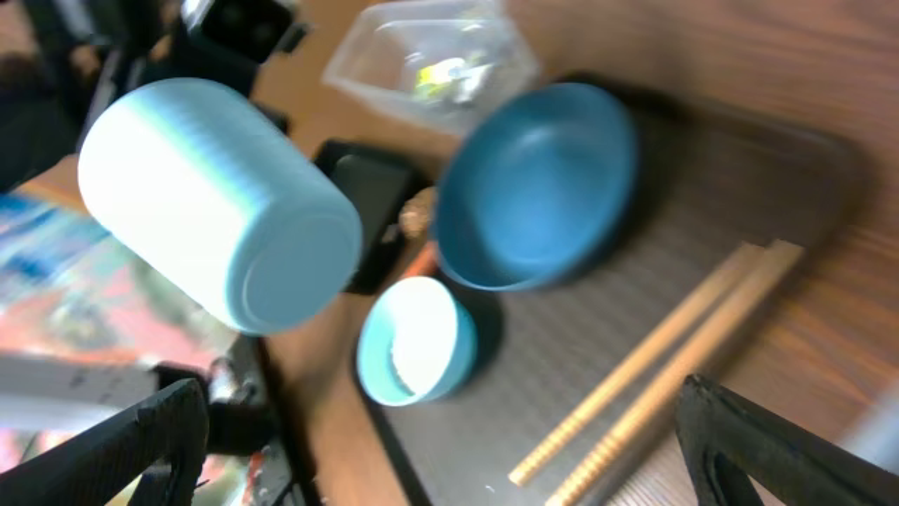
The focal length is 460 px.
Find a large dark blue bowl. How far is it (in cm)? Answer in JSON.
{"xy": [541, 174], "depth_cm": 44.5}
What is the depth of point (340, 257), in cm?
16.7
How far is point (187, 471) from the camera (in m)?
0.074
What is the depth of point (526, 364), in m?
0.381
